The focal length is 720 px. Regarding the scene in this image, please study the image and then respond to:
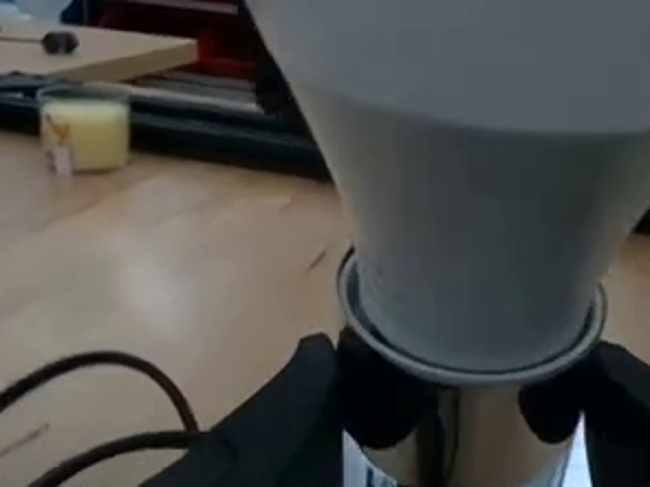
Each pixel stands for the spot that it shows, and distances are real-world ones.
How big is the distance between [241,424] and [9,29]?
889 millimetres

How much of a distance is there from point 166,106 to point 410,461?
0.432 meters

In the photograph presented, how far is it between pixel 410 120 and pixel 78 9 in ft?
8.577

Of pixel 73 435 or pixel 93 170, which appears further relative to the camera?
pixel 93 170

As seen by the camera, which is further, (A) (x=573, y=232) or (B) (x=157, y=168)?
(B) (x=157, y=168)

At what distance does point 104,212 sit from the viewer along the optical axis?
1.222 feet

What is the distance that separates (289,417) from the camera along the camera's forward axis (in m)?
0.080

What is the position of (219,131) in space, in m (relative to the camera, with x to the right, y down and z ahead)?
(-0.064, -0.069, 0.452)

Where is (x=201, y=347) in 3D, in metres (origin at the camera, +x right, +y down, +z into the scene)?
(-0.043, 0.037, 0.260)

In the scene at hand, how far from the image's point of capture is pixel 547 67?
0.061m

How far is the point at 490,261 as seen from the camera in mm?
76

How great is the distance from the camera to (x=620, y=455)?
0.279 feet

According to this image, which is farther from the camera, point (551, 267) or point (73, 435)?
point (73, 435)

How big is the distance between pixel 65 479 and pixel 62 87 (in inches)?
12.00

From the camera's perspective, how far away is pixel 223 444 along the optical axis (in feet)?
0.244

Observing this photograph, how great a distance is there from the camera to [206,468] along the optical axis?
0.070 metres

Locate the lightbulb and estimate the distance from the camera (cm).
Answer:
(518, 71), 6.2 cm

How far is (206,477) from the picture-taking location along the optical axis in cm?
6.7
